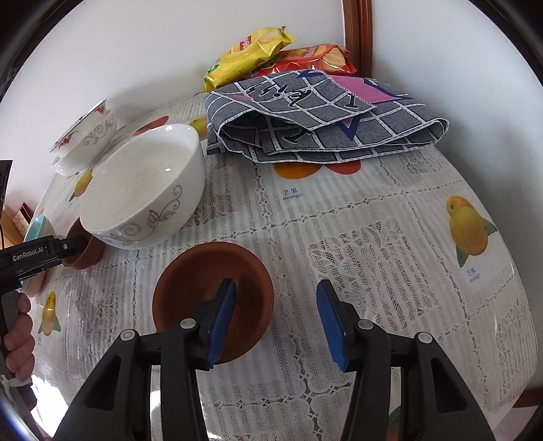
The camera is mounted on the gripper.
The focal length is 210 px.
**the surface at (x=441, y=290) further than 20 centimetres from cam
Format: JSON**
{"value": false}

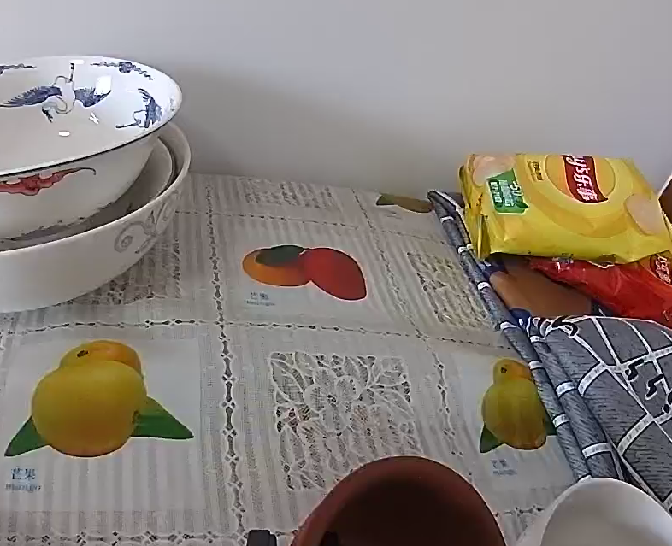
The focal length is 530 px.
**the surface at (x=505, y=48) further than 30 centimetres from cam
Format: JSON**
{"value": true}

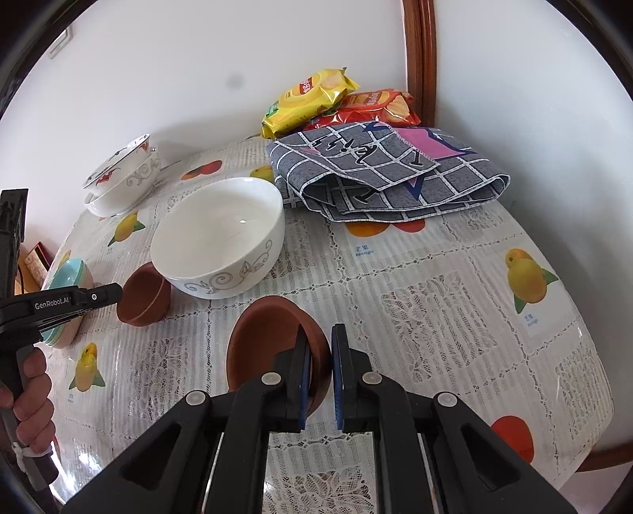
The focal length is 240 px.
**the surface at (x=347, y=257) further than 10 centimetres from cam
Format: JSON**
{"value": true}

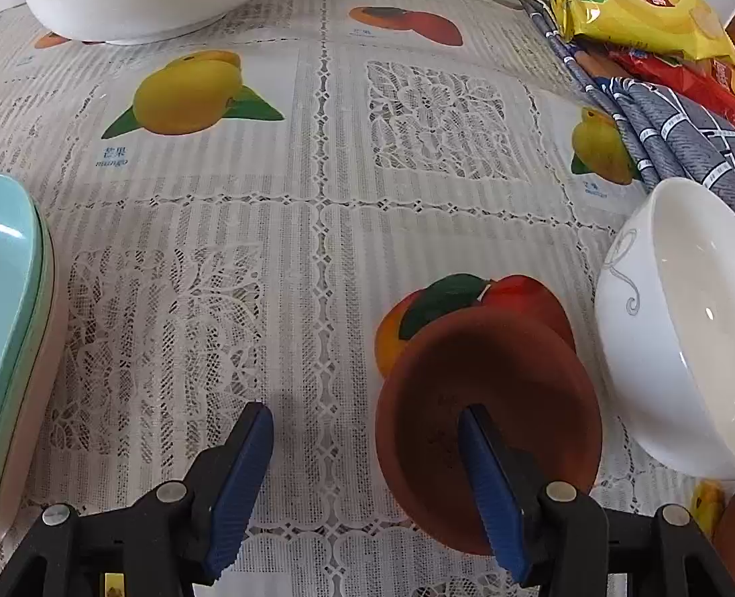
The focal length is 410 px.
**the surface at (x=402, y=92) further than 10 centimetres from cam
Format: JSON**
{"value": true}

